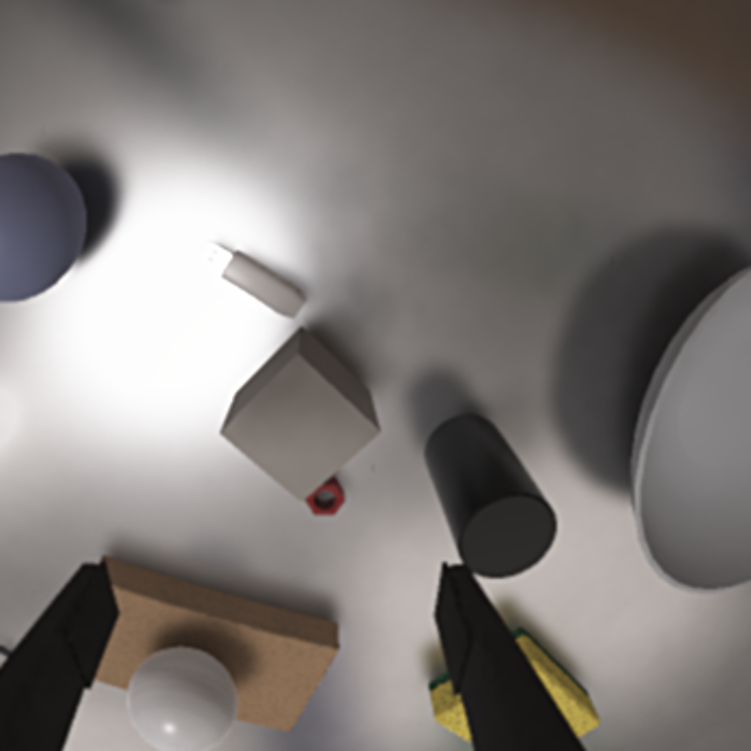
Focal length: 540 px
1. Nearer to the end effector: the cube at [300, 416] or the ball at [181, 700]?
the cube
2. Figure out whether the box at [224, 629] lies left or right of the hand.
left
3. Is the separation between pixel [717, 483] and the tool tip below 50 centimetres? Answer yes or no.
yes
4. To get my fingers lined up with the ball at [13, 227], which way and how far do I move sideways? Round it. Spell it out.
nine centimetres to the left
5. What's the remaining forward stroke to the plug at [252, 278]? Round it. Spell it out.
eleven centimetres
